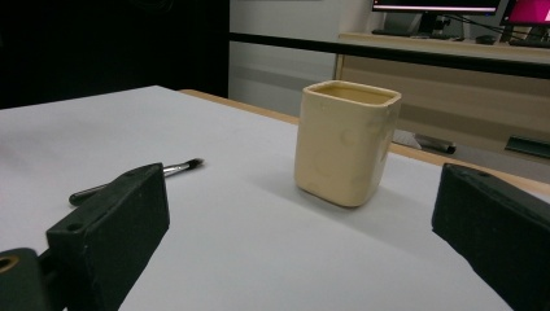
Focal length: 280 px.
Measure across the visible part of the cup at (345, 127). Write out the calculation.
Real size ≈ 13.1 cm
Opposite edges: (331, 201), (354, 82)
Apparent size = √((354 - 331)² + (201 - 82)²) = 121 px
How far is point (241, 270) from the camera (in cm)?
20.5
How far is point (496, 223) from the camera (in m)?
0.063
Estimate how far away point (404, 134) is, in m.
1.928
